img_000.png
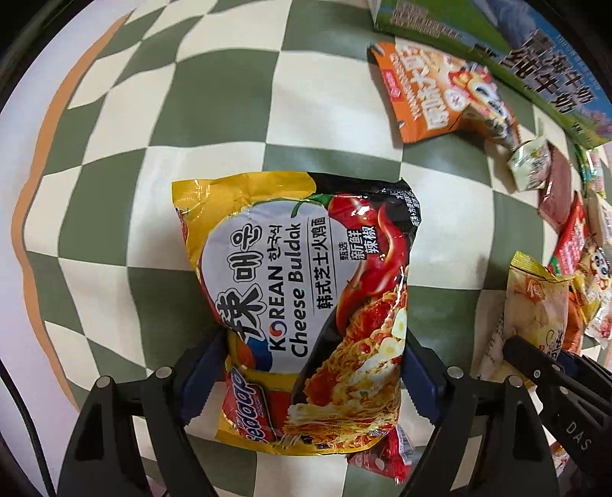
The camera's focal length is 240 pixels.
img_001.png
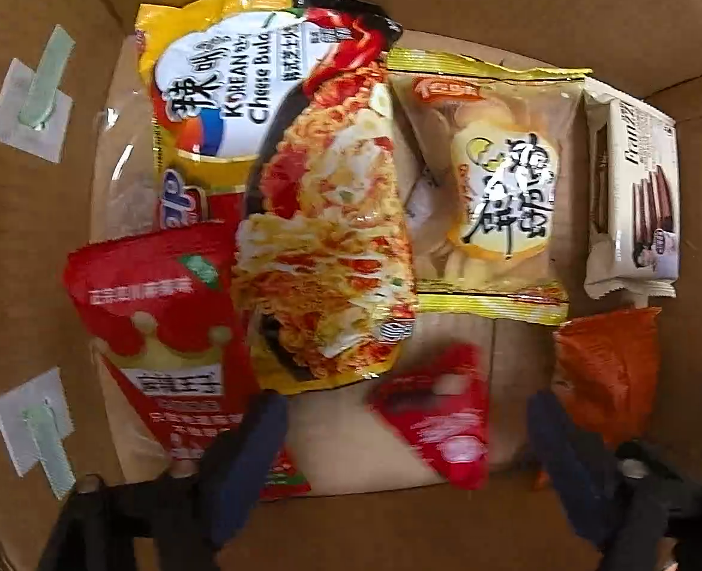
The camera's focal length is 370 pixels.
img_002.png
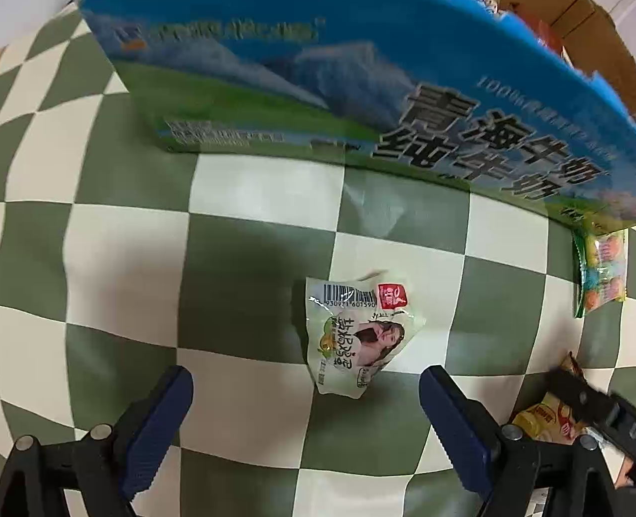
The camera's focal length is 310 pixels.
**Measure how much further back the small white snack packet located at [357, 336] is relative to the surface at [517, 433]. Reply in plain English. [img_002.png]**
By about 8.4cm.

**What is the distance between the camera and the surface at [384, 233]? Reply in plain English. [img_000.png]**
Looks like 8.4cm.

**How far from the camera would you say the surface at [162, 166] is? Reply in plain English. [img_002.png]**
I'd say 14.1cm.

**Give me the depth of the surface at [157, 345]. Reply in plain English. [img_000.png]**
That's 12.1cm.

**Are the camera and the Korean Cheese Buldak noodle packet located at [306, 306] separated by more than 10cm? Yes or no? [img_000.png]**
No.

